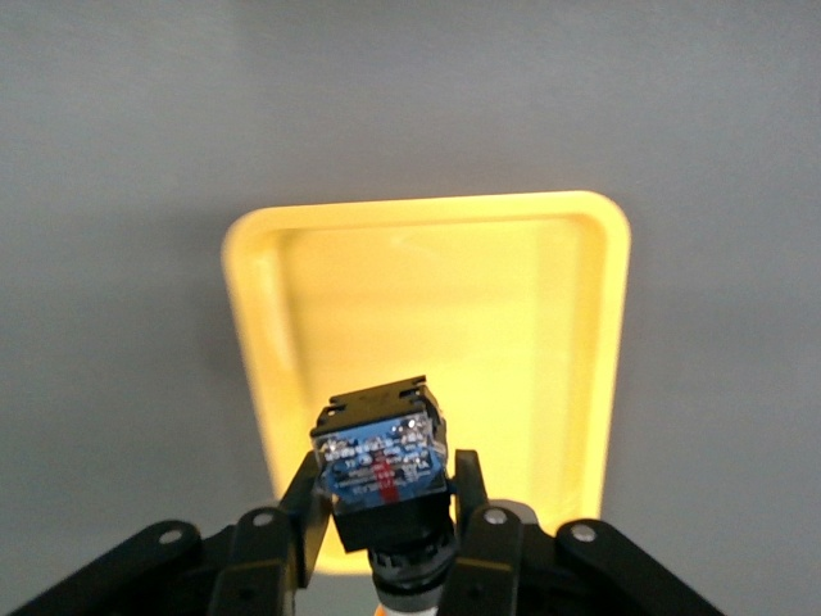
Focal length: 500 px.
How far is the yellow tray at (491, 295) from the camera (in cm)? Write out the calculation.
Physical size: about 26.4 cm
Opposite edges: (250, 376), (616, 358)
Size in the image = sqrt((616 - 250)^2 + (376 - 358)^2) = 366 px
Depth = focal length * physical size / size in the image = 500 * 26.4 / 366 = 36.1 cm
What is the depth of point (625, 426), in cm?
41.0
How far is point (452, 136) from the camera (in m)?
0.324
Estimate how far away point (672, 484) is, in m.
0.433
